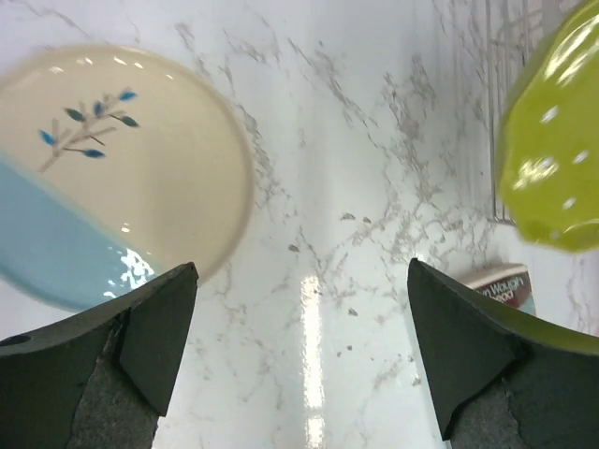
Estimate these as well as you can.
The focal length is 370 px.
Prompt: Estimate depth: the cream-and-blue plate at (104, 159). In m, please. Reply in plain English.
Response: The z-distance from the camera to the cream-and-blue plate at (104, 159) is 0.283 m.

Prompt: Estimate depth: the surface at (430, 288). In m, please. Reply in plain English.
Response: The z-distance from the camera to the surface at (430, 288) is 0.122 m.

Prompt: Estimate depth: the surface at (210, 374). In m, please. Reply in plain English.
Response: The z-distance from the camera to the surface at (210, 374) is 0.308 m.

